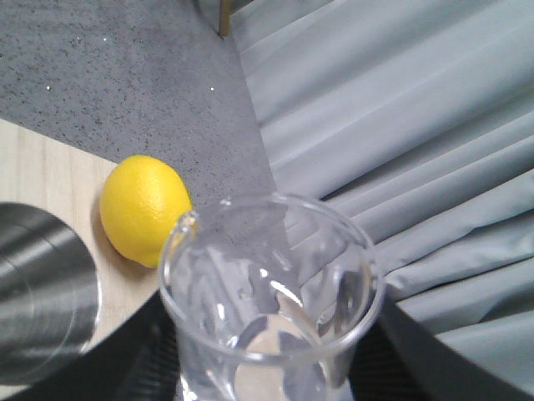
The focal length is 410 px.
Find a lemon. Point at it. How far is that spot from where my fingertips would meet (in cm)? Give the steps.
Where the fingertips would meet: at (272, 302), depth ≈ 11.7 cm
Lemon: at (145, 196), depth ≈ 29.0 cm
Ahead = object depth - fingertip depth = 29.0 - 11.7 = 17.3 cm
Right of the fingertips ≈ -8.9 cm
Down from the fingertips ≈ -2.8 cm
Straight-line distance = √(ahead² + right² + down²) = √(17.3² + (-8.9)² + (-2.8)²) = 19.7 cm
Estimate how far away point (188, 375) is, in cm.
9.4
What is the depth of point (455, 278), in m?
0.512
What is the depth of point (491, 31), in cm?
61.5
